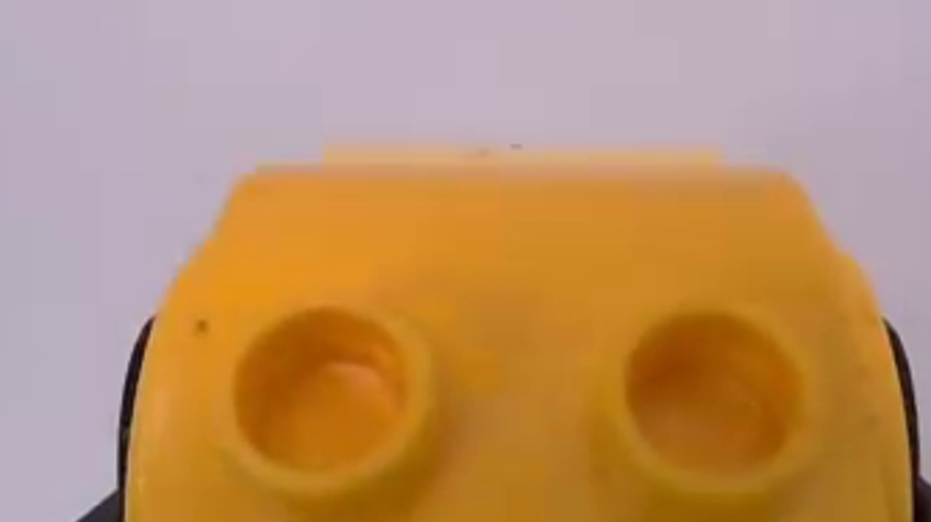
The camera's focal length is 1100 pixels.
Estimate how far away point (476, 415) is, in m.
0.062
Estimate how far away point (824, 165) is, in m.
0.222
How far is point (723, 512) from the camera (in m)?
0.059
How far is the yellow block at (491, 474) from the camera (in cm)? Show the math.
True size ≈ 4.7 cm
Edge pixels: (129, 474), (907, 474)
Size in pixels = 907 − 129 = 778 px
Distance = focal length × true size / size in pixels = 1100 × 4.7 / 778 = 6.6 cm
